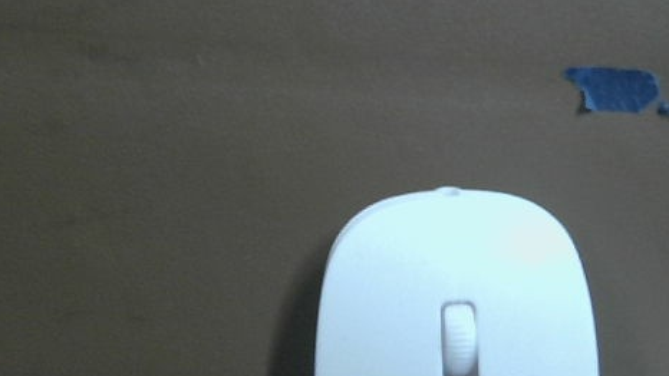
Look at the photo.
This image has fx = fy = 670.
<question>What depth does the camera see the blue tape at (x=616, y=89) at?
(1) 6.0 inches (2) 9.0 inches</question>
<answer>1</answer>
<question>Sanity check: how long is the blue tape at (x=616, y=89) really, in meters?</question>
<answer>0.019 meters</answer>
